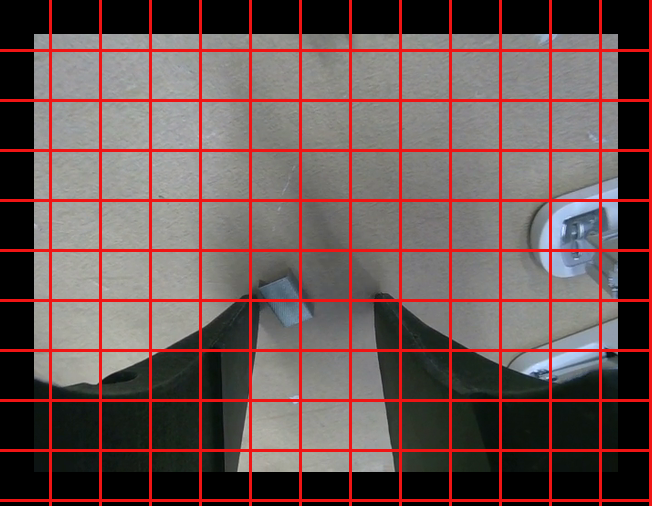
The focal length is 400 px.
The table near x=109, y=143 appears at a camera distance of 11.9 cm.
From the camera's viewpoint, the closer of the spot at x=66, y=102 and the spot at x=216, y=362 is the spot at x=216, y=362.
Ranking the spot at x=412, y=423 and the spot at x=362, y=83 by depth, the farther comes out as the spot at x=362, y=83.
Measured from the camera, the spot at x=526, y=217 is 13.6 cm away.
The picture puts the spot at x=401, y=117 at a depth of 11.8 cm.
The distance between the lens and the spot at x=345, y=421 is 19.0 cm.
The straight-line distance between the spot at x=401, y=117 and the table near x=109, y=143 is 8.8 cm.
